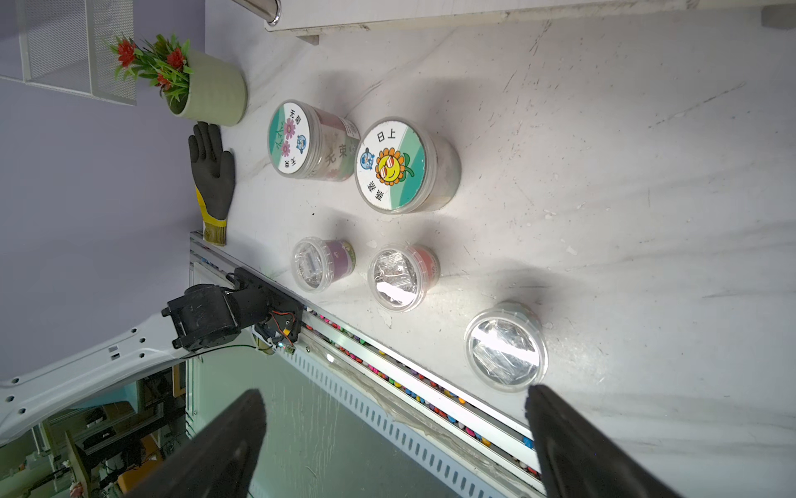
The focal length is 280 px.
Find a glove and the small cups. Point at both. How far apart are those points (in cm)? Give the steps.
Glove: pixel (212, 172), depth ≈ 55.4 cm
Small cups: pixel (394, 276), depth ≈ 30.0 cm
Offset across the image ≈ 39.5 cm
Depth offset = 55.4 - 30.0 = 25.4 cm
Distance = sqrt(offset across the image^2 + depth offset^2) = sqrt(39.5^2 + 25.4^2) = 47.0 cm
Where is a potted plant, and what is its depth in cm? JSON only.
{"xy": [202, 86], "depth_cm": 43.5}
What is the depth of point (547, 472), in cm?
8.3
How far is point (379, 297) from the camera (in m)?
0.312
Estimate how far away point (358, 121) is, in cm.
37.9
